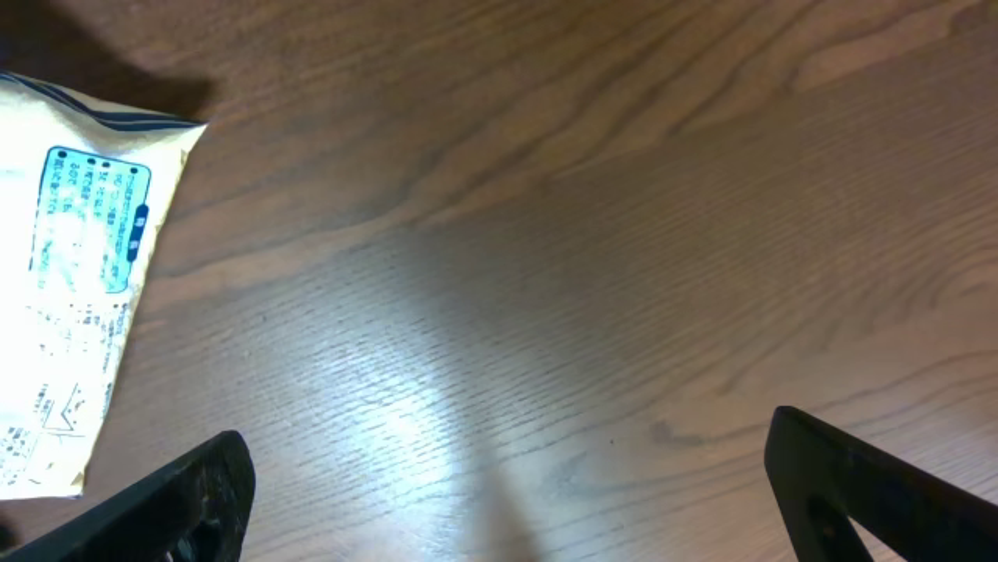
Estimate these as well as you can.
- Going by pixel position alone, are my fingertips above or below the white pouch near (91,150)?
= below
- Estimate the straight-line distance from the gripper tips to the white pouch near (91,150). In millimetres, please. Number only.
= 204
